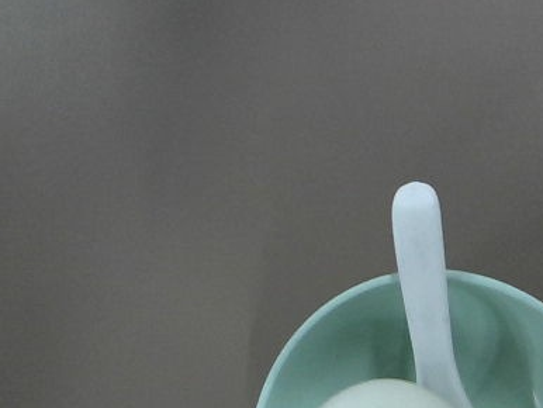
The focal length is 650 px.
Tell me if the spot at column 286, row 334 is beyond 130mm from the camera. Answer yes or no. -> Yes.
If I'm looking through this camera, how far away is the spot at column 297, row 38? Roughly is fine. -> 324mm.
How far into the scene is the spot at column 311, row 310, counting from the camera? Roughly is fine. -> 303mm.
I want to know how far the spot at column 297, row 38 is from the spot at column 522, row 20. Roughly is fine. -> 110mm.
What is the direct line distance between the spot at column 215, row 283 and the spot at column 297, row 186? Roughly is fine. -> 61mm.
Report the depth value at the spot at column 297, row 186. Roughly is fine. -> 314mm.
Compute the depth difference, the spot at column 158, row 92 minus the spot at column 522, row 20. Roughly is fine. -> 65mm.
